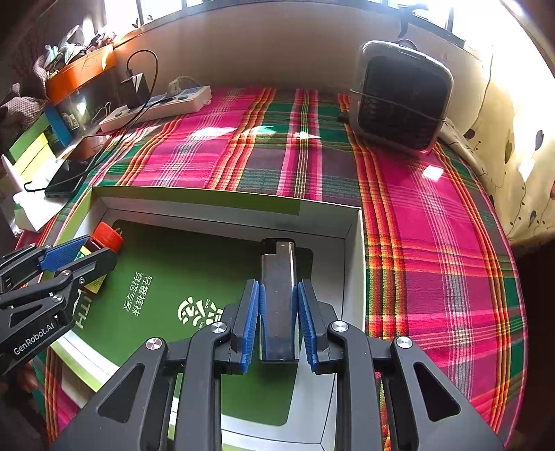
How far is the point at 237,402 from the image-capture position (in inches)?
3.65

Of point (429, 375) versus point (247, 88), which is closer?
point (429, 375)

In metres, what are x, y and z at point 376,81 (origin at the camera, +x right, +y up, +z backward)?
(0.108, 0.163, -0.167)

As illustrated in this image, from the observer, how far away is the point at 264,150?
0.219 m

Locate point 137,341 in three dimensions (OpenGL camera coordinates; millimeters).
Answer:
(-95, -74, -109)

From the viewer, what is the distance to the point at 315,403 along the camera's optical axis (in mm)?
92

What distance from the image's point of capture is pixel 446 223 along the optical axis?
0.163 m

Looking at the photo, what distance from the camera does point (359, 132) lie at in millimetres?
228

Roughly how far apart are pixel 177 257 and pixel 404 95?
26.9 centimetres

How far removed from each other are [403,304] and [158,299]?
0.562 feet

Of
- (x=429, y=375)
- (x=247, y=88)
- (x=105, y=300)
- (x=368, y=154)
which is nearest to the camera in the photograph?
(x=429, y=375)

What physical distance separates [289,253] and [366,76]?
205 millimetres

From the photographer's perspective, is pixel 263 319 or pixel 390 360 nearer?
pixel 390 360

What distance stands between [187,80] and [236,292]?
41.9 cm

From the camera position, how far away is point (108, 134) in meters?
0.292

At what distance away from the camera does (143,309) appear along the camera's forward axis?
12.3 centimetres

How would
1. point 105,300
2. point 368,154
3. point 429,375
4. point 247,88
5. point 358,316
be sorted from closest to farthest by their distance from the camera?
point 429,375 → point 358,316 → point 105,300 → point 368,154 → point 247,88

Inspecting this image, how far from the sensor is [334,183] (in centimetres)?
19.0

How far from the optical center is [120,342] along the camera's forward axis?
10.7 cm

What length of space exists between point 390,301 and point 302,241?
0.076 meters

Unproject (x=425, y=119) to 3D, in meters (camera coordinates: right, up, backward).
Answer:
(0.167, 0.127, -0.169)

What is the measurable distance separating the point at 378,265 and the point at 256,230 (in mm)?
93

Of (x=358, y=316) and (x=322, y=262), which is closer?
(x=358, y=316)
